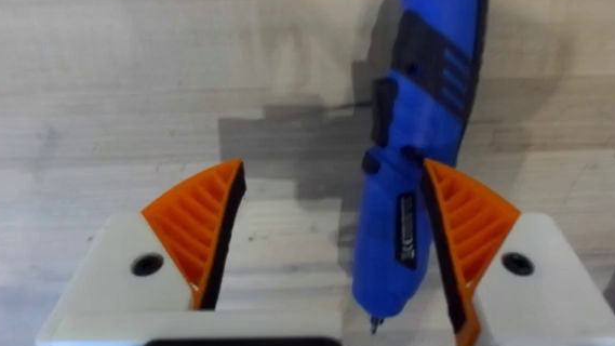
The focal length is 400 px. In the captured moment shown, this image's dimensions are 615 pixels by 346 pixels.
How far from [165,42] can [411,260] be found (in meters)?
0.178

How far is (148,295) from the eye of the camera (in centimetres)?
12.6

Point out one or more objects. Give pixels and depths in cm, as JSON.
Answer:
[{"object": "blue screwdriver", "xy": [420, 145], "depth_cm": 18.7}]

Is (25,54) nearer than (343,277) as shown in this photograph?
Yes

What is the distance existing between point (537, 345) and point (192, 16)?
8.11 inches

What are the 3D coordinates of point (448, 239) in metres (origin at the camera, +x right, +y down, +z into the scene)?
(0.046, 0.022, 0.127)

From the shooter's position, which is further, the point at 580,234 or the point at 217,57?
the point at 580,234

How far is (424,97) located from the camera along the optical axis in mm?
179

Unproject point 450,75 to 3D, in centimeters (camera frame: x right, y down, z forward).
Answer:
(6.4, -4.4, 17.4)

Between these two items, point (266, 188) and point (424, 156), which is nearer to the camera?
point (424, 156)

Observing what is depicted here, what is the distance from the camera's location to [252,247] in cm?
27.0

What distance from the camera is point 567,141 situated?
229mm

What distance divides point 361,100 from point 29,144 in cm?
20.2

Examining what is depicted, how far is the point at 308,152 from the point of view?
9.44 inches

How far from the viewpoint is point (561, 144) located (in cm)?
23.0

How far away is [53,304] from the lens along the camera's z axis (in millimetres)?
299

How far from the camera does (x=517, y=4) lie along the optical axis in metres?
0.199

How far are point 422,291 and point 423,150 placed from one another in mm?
136
